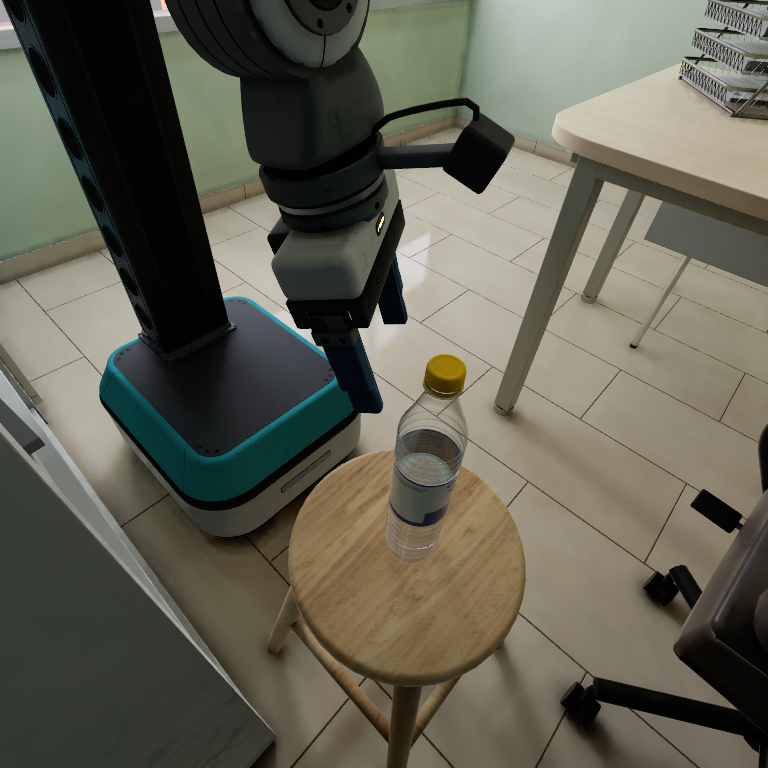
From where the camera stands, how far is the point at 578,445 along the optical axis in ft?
4.10

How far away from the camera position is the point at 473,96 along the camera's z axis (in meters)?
2.82

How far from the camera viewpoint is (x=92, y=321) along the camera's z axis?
149.4cm

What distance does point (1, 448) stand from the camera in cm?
16.8

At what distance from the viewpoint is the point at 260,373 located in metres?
1.00

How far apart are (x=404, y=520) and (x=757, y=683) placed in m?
0.38

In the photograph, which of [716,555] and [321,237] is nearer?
[321,237]

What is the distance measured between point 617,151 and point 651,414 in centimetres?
86.9

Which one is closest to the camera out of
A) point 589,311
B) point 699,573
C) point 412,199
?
point 699,573

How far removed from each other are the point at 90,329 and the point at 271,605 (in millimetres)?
1090

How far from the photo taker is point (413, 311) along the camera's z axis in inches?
63.83

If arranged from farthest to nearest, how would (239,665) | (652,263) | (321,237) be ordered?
(652,263)
(239,665)
(321,237)

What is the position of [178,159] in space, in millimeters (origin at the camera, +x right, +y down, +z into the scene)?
(-359, -392, 799)

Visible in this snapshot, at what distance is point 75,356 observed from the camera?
138.0 cm

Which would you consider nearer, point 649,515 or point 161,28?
point 649,515

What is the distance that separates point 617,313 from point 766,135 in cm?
89.2

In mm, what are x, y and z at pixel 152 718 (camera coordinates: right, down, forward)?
(-194, 280, 383)

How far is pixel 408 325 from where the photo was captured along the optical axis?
1.57 meters

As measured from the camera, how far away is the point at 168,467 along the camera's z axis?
0.89 metres

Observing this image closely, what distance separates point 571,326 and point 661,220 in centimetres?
43.8

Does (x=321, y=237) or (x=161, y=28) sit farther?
(x=161, y=28)

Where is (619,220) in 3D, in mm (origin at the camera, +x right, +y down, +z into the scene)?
(765, -531, 1486)
